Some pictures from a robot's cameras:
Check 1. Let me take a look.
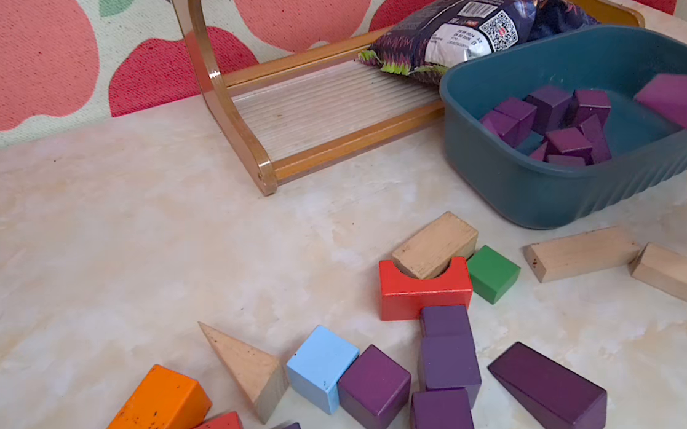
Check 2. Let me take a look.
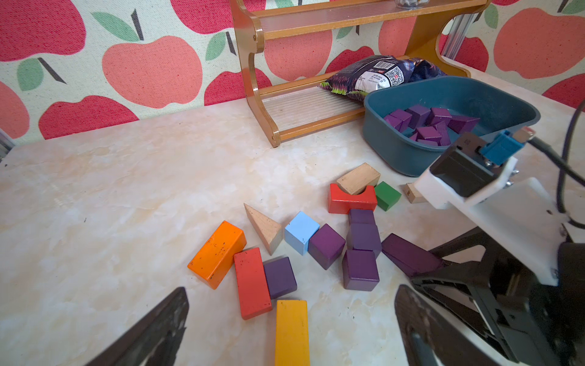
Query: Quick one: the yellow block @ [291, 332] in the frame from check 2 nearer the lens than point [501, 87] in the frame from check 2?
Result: Yes
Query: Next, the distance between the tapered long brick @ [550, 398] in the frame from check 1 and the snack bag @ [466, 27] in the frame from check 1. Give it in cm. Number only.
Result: 32.8
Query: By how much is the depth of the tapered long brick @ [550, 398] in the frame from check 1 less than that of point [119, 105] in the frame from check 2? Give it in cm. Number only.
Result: 24.8
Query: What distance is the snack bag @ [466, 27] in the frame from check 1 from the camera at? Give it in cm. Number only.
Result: 41.0
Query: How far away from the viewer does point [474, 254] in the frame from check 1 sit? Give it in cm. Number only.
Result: 30.7
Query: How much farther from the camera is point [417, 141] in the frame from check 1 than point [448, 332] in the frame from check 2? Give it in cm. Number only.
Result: 34.9
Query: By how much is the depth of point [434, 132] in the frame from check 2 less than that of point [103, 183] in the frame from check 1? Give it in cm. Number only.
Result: 6.1
